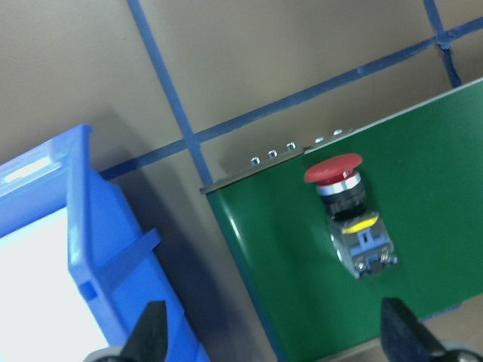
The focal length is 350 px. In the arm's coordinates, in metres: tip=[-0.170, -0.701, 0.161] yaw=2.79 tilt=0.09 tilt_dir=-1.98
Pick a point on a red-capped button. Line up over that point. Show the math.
Red-capped button: pixel (336, 169)
Where the gripper would land: (261, 257)
Gap right in the picture ~ 0.051 m
Gap up in the picture ~ 0.064 m
Picture right, in the arm's axes = (cos(yaw), sin(yaw)) = (cos(2.79), sin(2.79)) = (-0.939, 0.344)
Picture up, in the arm's axes = (-sin(yaw), cos(yaw)) = (-0.344, -0.939)
Move = gap right * picture right + gap up * picture up = 0.051 * (-0.939, 0.344) + 0.064 * (-0.344, -0.939) = (-0.070, -0.043) m
Goal = tip + move = (-0.170, -0.701) + (-0.070, -0.043) = (-0.240, -0.744) m
Length of the move = sqrt((-0.070)**2 + (-0.043)**2) = 0.082 m
Lined up before moving (within 0.02 m)? 0.082 >= 0.02, so no
